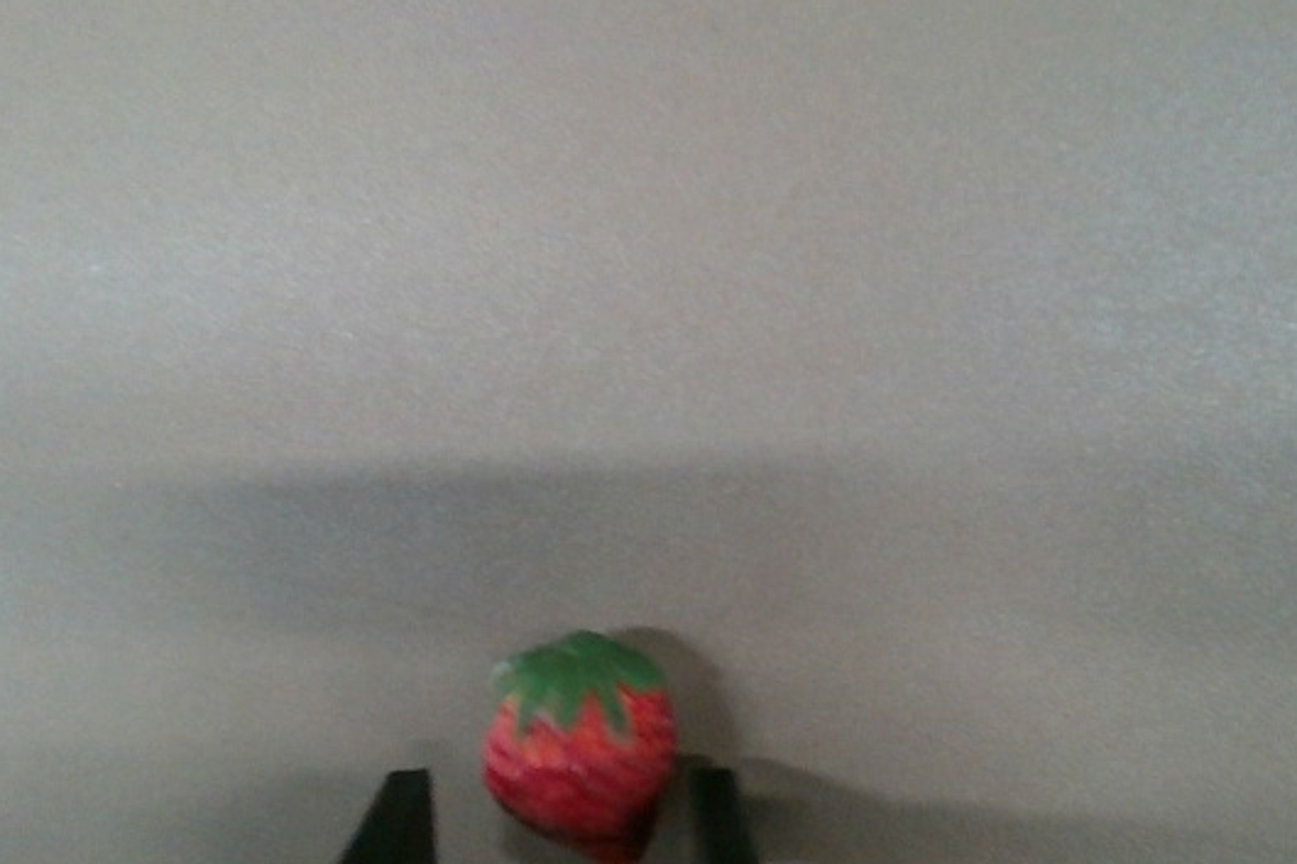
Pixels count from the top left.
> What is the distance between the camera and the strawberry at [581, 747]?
0.144 metres
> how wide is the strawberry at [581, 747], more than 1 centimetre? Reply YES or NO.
YES
